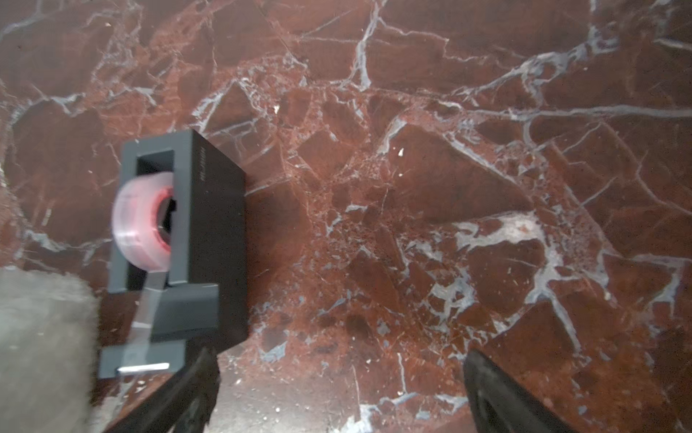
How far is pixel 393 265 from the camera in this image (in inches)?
6.32

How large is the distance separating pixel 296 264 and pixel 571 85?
0.221m

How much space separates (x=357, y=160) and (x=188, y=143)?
0.104 metres

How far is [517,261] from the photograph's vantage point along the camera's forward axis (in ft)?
0.506

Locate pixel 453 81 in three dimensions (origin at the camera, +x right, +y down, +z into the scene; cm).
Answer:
(7.8, -9.2, 18.3)

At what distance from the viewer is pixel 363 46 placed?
0.647ft

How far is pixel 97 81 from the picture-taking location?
220 millimetres

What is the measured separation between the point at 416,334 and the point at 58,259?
27.7 cm

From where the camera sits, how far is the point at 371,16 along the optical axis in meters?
0.202

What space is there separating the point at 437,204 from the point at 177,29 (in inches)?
10.73

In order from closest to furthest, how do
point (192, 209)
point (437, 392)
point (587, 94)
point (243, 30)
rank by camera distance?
point (192, 209)
point (437, 392)
point (587, 94)
point (243, 30)

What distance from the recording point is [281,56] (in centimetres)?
20.4

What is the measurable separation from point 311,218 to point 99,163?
19.2 centimetres

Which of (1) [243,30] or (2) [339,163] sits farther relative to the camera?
(1) [243,30]

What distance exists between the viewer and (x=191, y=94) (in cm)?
20.6

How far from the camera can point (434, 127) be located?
0.581 ft

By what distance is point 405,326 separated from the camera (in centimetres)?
15.2

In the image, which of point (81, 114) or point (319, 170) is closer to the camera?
point (319, 170)

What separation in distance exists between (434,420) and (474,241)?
0.101m

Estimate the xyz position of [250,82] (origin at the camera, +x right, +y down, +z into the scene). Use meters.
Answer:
(-0.079, -0.103, 0.201)

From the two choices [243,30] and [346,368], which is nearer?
[346,368]

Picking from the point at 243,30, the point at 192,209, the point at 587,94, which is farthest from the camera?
the point at 243,30

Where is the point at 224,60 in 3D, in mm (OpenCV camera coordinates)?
(-106, -126, 209)
